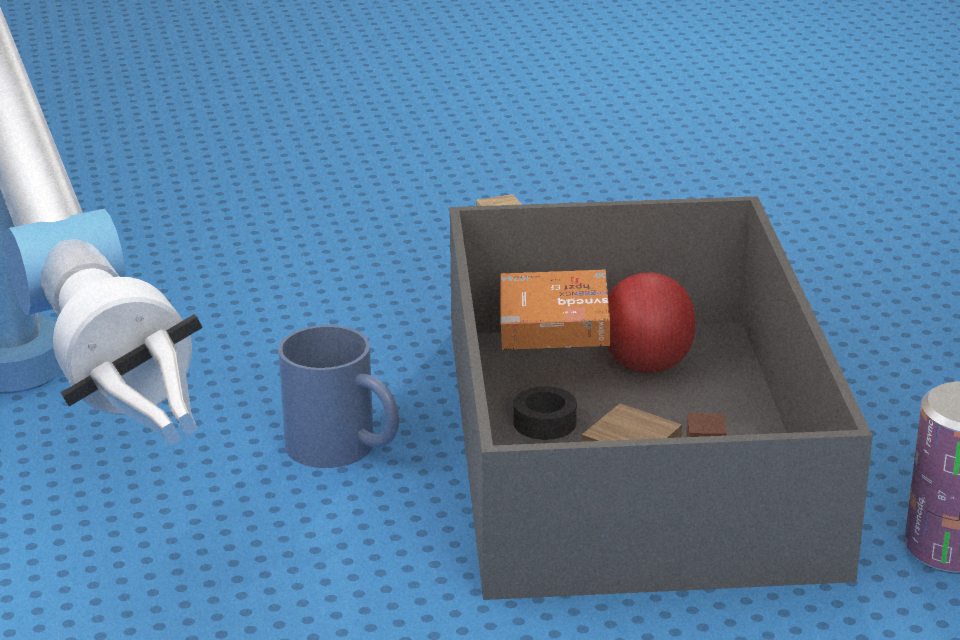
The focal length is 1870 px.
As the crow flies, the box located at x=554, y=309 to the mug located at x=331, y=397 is 0.2 meters.
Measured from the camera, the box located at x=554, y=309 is 1.5 meters away.
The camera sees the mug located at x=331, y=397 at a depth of 1.4 meters.
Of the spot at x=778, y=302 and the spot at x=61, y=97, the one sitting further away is the spot at x=61, y=97.
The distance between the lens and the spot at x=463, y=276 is 1.4 meters.
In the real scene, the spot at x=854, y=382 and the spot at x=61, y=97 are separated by 1.0 meters, point to point.
